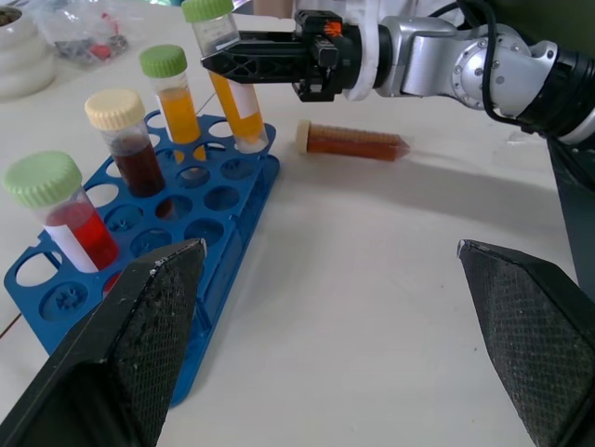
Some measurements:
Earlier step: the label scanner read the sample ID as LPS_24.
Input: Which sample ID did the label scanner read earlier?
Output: The label scanner read the sample ID LPS_24.
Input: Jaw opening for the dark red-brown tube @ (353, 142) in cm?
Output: 2.6 cm.
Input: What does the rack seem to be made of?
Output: Blue plastic
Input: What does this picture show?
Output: A robot arm's gripper holds a capped tube of orange liquid at a blue rack with other tubes, while another tube lies on the table and the camera's own gripper fingers show in the foreground.
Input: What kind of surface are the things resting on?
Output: They are on a plain, whitish tabletop.
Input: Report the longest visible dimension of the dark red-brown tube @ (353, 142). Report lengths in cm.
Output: 11.1 cm.
